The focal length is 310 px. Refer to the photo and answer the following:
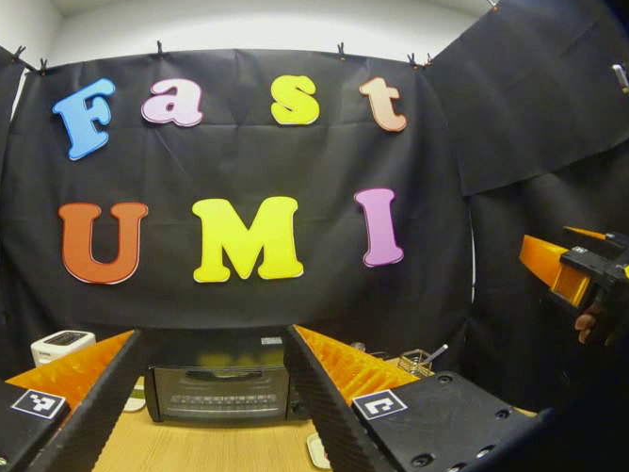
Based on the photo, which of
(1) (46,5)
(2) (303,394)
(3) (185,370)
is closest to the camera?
(2) (303,394)

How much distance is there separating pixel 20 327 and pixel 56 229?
43.1 centimetres

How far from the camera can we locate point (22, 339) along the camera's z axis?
1.928 feet

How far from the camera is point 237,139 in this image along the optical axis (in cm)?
91.3

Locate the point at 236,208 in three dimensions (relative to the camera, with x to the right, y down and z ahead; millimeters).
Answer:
(-237, -95, 898)

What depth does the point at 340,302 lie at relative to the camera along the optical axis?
924 mm

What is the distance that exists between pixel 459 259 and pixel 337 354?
105.4 cm

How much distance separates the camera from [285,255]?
2.987ft

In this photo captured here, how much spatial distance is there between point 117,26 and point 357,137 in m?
1.849

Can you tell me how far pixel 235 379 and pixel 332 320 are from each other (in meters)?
0.468

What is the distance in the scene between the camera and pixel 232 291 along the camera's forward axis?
2.764 feet

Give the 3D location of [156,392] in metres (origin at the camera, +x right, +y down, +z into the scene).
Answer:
(-0.260, 0.348, 0.440)

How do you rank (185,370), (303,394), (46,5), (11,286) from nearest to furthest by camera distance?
(303,394), (185,370), (11,286), (46,5)

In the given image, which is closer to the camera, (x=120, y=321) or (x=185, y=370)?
(x=185, y=370)

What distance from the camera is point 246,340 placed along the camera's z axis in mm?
654

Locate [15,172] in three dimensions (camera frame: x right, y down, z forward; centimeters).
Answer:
(-92.2, -20.6, 57.6)

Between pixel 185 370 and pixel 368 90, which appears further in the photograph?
pixel 368 90

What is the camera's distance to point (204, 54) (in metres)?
0.903

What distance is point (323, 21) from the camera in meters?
1.588

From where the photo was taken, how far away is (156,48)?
90.7 cm

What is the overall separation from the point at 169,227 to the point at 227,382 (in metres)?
0.559

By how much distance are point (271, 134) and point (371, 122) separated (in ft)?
1.260

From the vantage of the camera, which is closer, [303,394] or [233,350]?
[303,394]
